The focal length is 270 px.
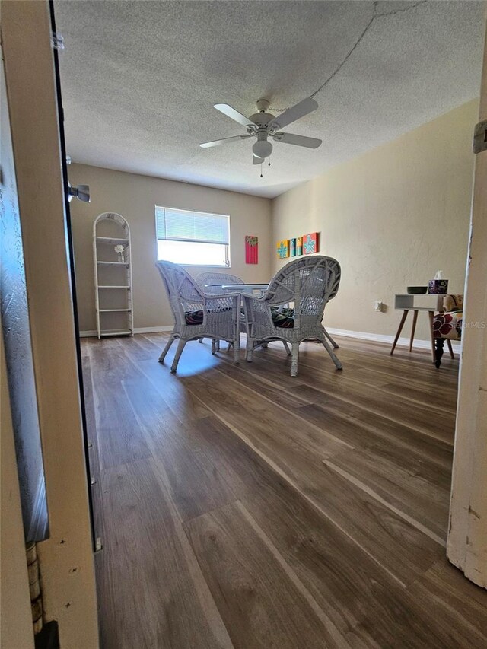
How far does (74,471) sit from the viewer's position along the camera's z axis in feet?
1.27

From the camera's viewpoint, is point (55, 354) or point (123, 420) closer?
point (55, 354)

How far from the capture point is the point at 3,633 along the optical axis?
261mm

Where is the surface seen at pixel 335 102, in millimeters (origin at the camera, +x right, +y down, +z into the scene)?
(852, -2047, 2492)

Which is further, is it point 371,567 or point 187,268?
point 187,268

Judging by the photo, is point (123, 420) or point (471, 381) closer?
point (471, 381)

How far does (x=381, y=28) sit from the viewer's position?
70.7 inches

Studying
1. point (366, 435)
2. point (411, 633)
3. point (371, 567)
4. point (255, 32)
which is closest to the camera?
point (411, 633)

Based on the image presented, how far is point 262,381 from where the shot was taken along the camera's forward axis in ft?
6.07

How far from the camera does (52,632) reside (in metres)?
0.38

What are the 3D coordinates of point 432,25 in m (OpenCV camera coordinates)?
(1.23, -1.95, 1.76)

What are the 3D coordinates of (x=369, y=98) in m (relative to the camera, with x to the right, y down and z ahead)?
(1.14, -2.05, 2.46)

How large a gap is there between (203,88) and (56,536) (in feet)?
9.81

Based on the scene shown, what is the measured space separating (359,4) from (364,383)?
91.8 inches

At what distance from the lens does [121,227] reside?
13.5 feet

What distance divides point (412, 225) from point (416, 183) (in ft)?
1.48

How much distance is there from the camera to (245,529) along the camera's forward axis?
67cm

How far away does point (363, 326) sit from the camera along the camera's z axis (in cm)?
375

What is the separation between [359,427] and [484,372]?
2.57 feet

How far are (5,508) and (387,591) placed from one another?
0.67 meters

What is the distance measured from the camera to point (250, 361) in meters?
2.41

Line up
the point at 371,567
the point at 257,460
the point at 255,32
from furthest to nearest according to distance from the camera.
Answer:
the point at 255,32
the point at 257,460
the point at 371,567

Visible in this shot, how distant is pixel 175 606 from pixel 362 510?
0.50 m
